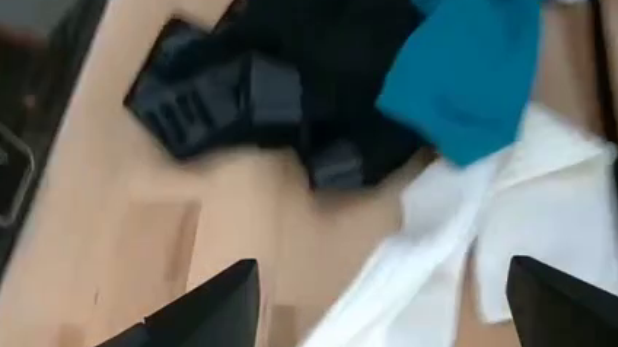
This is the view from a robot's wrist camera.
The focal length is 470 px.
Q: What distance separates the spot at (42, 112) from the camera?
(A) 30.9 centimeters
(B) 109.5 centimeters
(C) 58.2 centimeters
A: A
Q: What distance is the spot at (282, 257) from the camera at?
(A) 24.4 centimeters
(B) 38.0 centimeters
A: A
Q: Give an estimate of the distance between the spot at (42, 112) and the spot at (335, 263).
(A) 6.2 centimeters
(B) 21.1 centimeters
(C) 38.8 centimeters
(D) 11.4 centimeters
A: B
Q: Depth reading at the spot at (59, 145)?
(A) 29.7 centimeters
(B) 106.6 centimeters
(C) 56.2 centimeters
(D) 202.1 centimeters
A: A
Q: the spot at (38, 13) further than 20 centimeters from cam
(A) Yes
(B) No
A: A
